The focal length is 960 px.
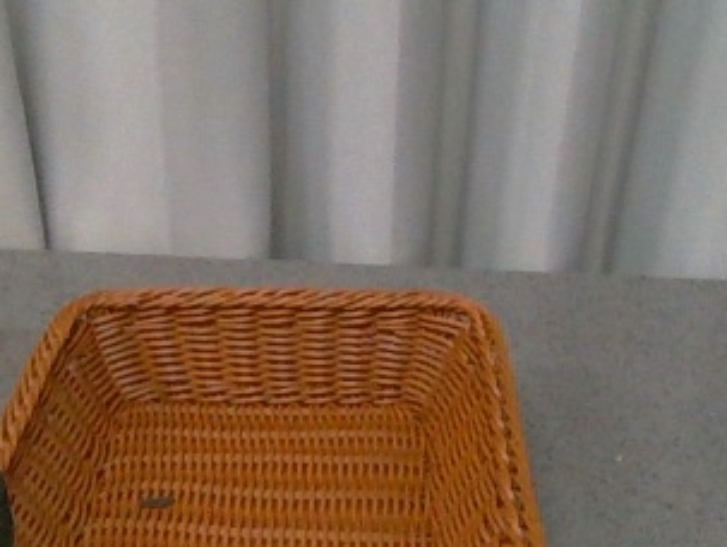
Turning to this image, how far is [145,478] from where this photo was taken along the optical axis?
0.482 m

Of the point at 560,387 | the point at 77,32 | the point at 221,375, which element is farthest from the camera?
the point at 77,32

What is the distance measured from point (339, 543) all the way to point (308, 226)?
1.045 ft

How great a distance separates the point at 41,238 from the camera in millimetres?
722

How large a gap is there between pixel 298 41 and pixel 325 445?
0.287 m

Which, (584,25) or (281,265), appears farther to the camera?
(281,265)

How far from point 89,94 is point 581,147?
1.128 feet

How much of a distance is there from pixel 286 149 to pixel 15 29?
0.675 ft

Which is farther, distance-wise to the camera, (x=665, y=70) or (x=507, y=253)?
(x=507, y=253)

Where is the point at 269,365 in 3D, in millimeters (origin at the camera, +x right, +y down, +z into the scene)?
(-54, 52, 541)

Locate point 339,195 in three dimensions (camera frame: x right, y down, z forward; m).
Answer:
(-0.018, -0.057, 0.700)

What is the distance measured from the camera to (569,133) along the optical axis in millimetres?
662

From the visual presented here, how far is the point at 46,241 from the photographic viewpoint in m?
0.729

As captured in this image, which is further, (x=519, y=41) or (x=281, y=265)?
(x=281, y=265)

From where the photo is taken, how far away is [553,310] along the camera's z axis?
0.672 meters

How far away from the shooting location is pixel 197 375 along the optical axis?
1.774 feet

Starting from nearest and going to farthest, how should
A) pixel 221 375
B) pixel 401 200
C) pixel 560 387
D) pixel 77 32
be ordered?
pixel 221 375 → pixel 560 387 → pixel 77 32 → pixel 401 200

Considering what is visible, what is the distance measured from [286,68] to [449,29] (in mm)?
114

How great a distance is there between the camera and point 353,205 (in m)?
0.701

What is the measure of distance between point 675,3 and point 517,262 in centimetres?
20.9

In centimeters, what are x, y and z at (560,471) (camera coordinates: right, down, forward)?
(10.4, 10.6, 51.6)

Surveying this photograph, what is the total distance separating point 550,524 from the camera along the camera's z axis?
0.481m

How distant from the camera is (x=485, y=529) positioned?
0.413 metres
